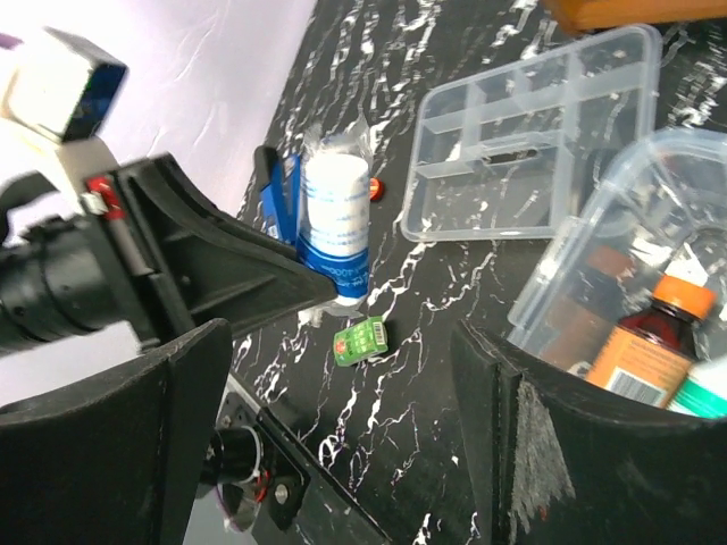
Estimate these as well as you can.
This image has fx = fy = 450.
Input: How far away is the orange label at [634, 368] from the hand's fingertips? A rough figure will do.
Output: approx. 19 centimeters
Input: lateral offset of the orange cap at [695, 300] from the gripper fingers? A rough figure will do.
Output: right: 19 centimeters
